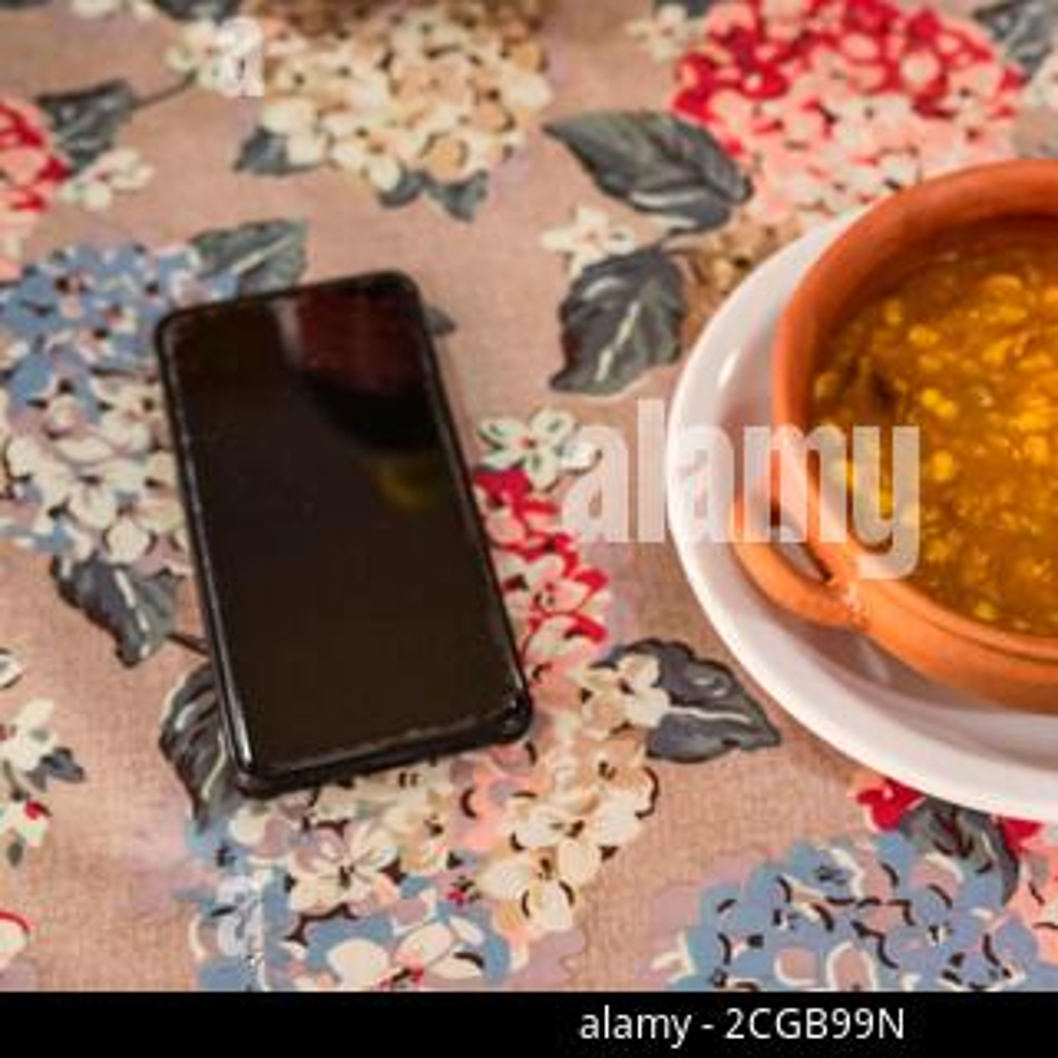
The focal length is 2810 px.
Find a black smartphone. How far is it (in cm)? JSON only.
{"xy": [335, 533], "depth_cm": 83.2}
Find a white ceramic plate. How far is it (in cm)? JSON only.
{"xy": [1056, 748], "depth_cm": 80.0}
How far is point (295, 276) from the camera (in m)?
0.910
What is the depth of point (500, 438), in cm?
87.7
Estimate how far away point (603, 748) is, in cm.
82.0
